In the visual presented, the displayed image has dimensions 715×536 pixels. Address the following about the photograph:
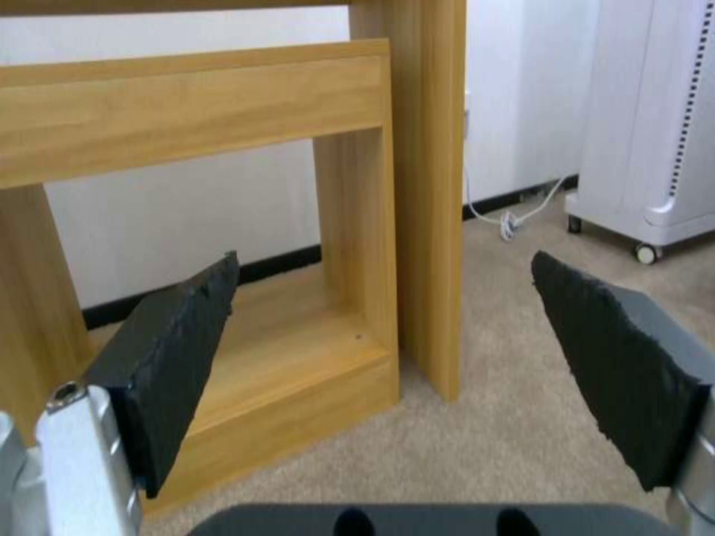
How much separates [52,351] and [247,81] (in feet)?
1.689

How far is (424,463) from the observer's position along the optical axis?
0.590 m

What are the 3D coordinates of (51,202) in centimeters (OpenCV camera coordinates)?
(-78.2, -12.0, 90.2)

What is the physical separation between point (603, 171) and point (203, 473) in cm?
125.5

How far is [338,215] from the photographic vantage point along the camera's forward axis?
2.606 ft

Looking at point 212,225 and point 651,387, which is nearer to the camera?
point 651,387

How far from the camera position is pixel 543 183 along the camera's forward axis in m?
1.657

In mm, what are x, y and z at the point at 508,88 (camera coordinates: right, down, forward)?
(594, -532, 1437)

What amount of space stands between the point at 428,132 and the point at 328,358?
343 mm

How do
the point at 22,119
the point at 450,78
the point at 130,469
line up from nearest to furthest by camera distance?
the point at 130,469 → the point at 22,119 → the point at 450,78

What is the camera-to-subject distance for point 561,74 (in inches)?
59.98

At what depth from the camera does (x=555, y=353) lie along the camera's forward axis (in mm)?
778

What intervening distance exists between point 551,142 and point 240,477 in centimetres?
161.1

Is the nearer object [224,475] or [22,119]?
[22,119]

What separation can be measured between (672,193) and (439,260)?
82.0cm

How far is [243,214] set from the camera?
1107mm

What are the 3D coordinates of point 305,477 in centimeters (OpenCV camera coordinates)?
(-8.8, 26.0, 58.7)

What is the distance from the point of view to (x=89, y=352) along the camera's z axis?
76.6 centimetres

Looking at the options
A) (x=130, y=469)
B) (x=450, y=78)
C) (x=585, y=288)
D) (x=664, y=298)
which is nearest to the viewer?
(x=130, y=469)

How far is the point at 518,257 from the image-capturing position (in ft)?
3.838

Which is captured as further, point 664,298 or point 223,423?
point 664,298

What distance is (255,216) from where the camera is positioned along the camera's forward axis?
112.1 cm

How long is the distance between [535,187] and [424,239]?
1.225m
